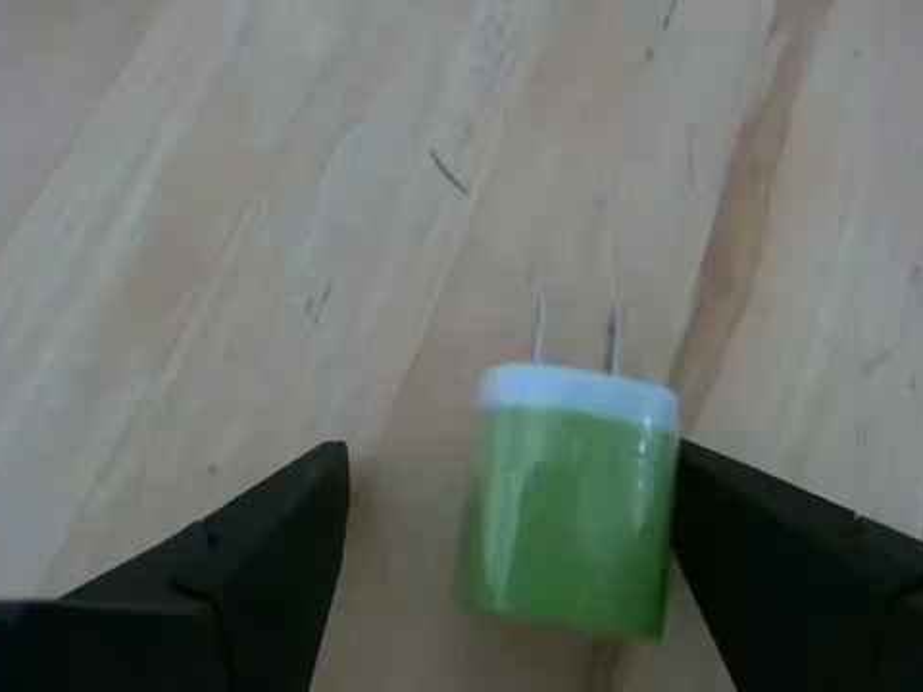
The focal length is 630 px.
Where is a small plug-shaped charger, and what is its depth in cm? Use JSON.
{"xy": [572, 494], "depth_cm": 9.2}
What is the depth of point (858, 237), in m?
0.121
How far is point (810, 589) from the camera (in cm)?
6.9
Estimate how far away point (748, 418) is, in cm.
11.2
